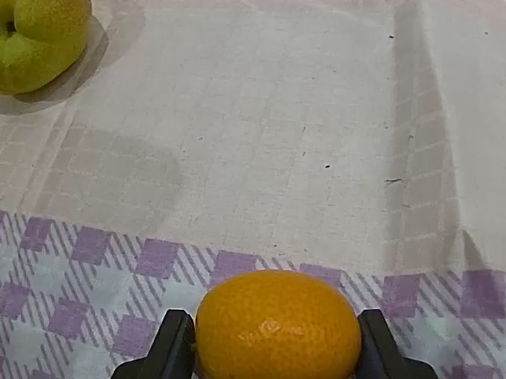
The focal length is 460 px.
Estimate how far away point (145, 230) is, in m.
0.15
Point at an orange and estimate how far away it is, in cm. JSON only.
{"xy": [276, 337], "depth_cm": 9.8}
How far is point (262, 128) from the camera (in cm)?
16.1
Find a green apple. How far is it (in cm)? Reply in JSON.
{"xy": [19, 30], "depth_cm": 15.5}
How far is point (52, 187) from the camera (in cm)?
16.1
